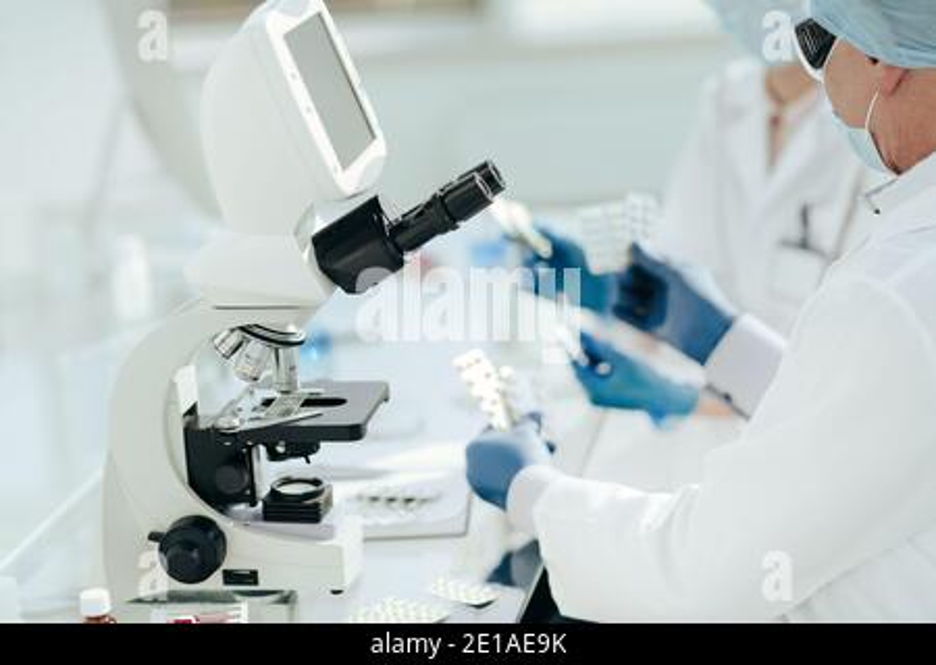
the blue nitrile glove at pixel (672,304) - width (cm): 9.5
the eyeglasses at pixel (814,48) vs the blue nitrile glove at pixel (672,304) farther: blue nitrile glove
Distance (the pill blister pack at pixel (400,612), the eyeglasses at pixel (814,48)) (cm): 64.8
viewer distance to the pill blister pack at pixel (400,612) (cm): 165.1
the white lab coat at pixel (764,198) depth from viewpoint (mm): 2558
